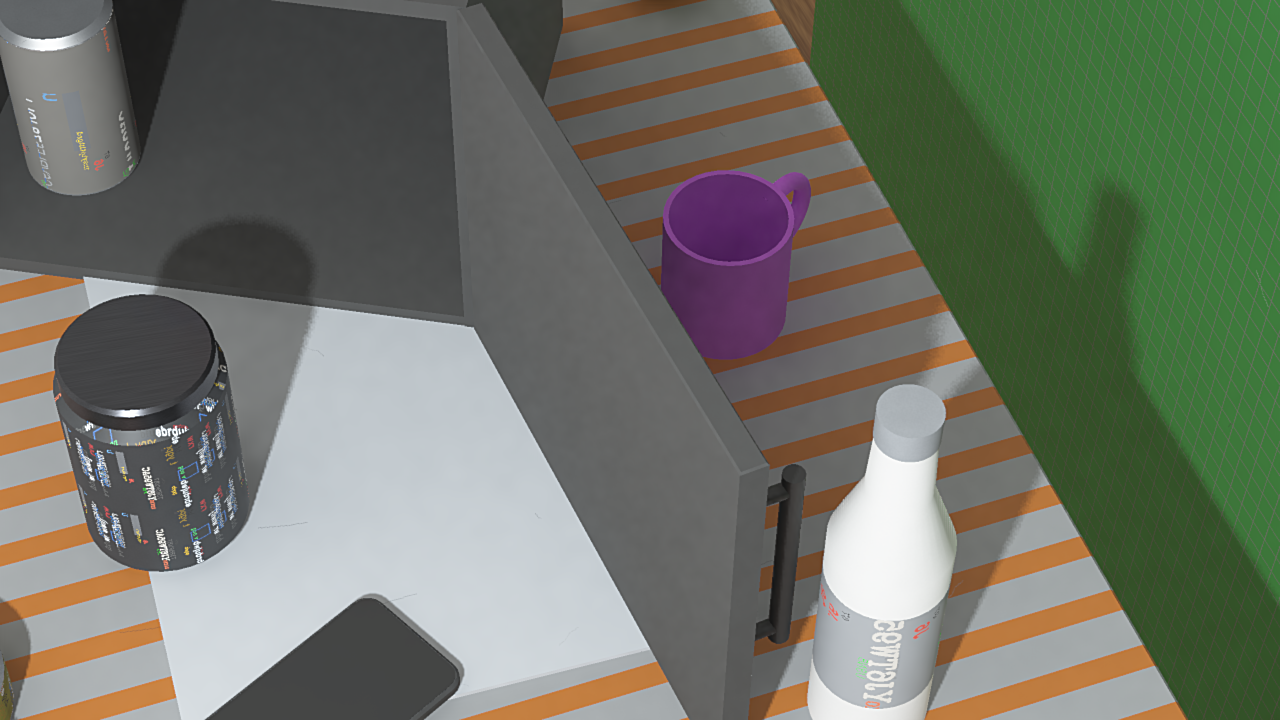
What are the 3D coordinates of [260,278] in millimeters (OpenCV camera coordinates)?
(-215, -46, 1433)

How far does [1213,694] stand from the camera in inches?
66.01

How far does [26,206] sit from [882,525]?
59.6cm

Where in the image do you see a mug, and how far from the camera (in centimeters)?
(731, 232), 143.2 centimeters

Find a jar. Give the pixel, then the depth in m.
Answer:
(151,432), 1.224 m

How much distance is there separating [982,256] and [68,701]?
0.85m

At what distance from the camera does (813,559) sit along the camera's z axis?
4.346 ft

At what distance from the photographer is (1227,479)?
1574 millimetres

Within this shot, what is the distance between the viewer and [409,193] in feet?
4.85

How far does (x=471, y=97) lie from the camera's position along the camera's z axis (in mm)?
1264

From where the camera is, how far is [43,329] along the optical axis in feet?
4.66

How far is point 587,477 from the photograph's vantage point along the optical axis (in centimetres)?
129.1

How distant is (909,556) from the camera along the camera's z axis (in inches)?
44.70

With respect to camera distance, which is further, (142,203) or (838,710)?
(142,203)

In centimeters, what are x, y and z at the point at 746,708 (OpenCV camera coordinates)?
(5.1, 16.6, 120.3)

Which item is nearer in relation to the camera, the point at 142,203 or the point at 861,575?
the point at 861,575

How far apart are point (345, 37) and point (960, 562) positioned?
0.52 m

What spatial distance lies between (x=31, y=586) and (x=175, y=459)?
129 mm

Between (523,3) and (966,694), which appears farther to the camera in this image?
(523,3)
